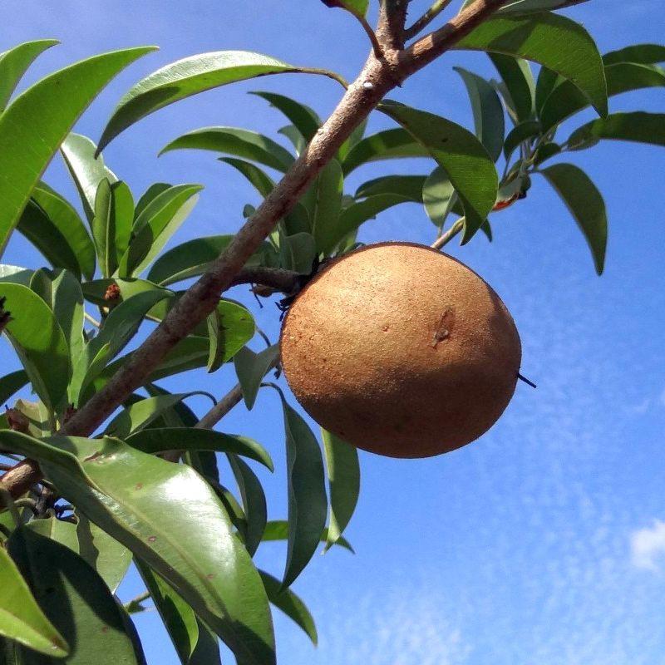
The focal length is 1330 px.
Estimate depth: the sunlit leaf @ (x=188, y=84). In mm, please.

444 mm

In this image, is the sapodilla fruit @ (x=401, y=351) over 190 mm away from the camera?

yes

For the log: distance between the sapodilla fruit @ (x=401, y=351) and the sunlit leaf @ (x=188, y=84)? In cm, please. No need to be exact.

11 cm

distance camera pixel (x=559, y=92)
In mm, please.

589 mm

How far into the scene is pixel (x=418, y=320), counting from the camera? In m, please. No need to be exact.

0.44 m

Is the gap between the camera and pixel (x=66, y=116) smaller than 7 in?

no

